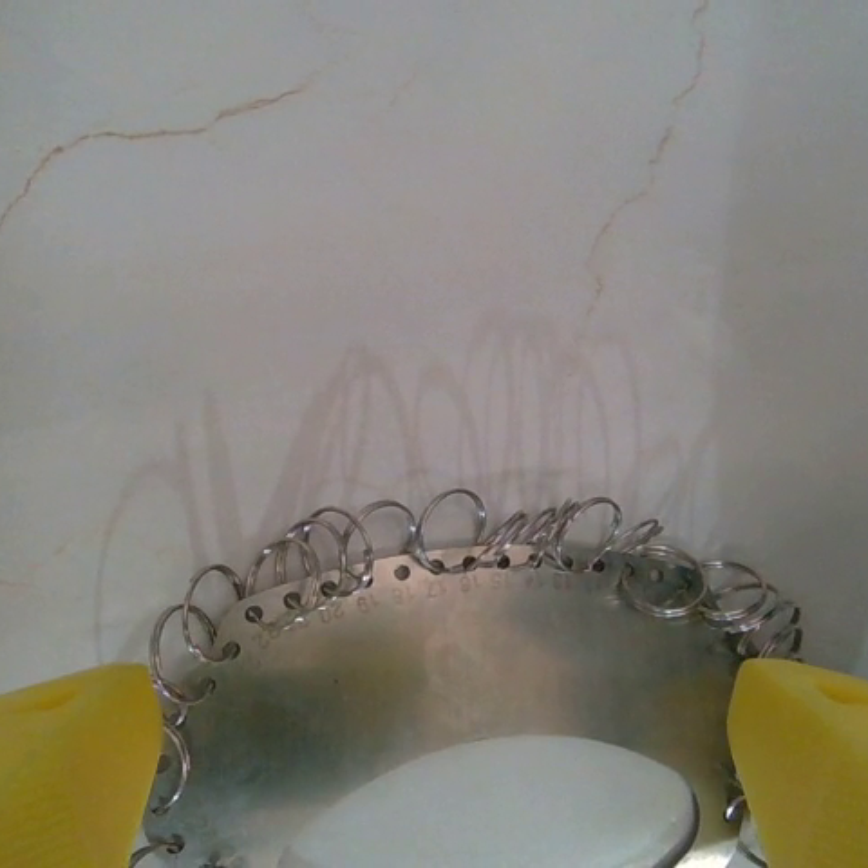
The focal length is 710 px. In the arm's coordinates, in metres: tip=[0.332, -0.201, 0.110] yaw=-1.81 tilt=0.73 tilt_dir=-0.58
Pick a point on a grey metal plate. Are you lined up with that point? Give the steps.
Grey metal plate: pixel (422, 664)
Where the gripper would land if lowered vertically: (339, 652)
Offset right in the image: about 0.022 m
Offset up in the image: about -0.004 m
Image right, in the arm's axes = (cos(yaw), sin(yaw)) = (cos(-1.81), sin(-1.81)) = (-0.237, -0.972)
Image up, in the arm's axes = (-sin(yaw), cos(yaw)) = (0.972, -0.237)
Move = offset right * image right + offset up * image up = 0.022 * (-0.237, -0.972) + (-0.004) * (0.972, -0.237) = (-0.009, -0.020) m
Target = tip + move = (0.332, -0.201) + (-0.009, -0.020) = (0.323, -0.221) m
Distance to move = sqrt((-0.009)^2 + (-0.020)^2) = 0.022 m
Lined up (within 0.02 m)? 0.022 >= 0.02, so no
